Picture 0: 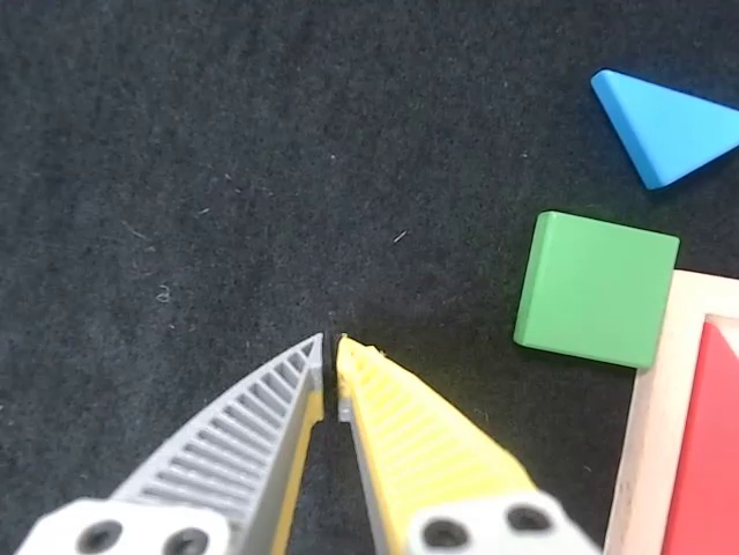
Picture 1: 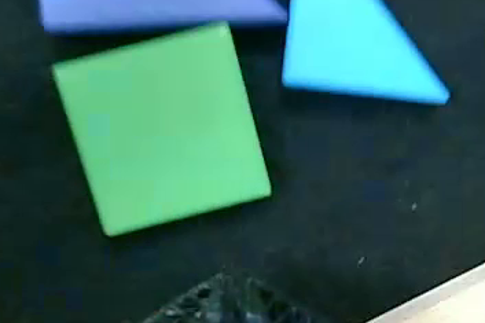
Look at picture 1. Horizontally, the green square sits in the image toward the left.
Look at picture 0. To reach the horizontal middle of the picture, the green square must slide left.
